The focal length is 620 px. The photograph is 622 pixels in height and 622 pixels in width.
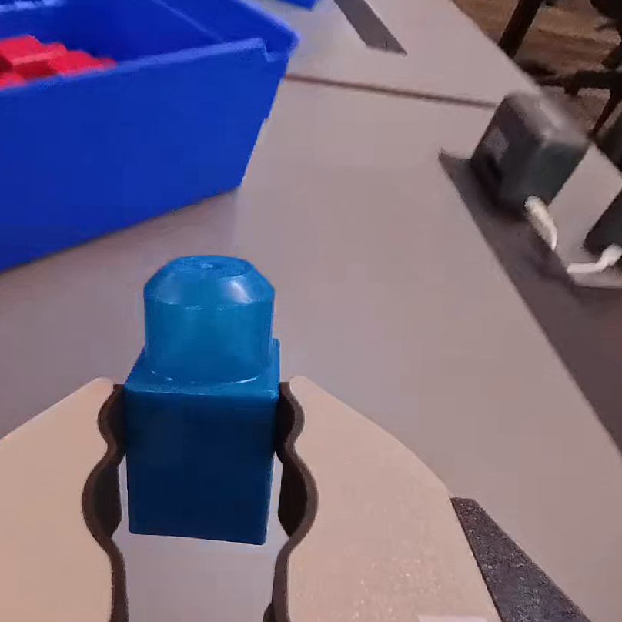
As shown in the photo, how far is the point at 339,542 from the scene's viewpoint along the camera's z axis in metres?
0.08

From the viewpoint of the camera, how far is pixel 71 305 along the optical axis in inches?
12.74

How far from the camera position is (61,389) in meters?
0.28

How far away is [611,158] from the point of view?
726 mm

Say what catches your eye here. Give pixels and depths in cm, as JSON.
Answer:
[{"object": "grey bench", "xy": [389, 327], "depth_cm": 38.9}]

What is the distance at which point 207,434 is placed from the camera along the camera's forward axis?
0.387 ft
